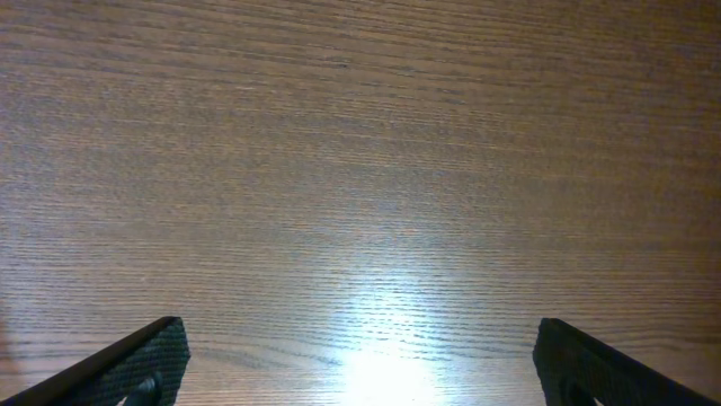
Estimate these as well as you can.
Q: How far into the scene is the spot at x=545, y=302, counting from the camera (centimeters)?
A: 25.1 cm.
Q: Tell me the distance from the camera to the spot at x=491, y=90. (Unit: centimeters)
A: 20.1 cm.
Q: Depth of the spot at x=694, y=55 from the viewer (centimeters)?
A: 21.3 cm.
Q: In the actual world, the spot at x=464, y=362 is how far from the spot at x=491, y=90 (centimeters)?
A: 18.3 cm.
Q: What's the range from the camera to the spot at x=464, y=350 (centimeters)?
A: 25.3 cm.
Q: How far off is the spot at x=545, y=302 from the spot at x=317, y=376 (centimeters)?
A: 16.4 cm.
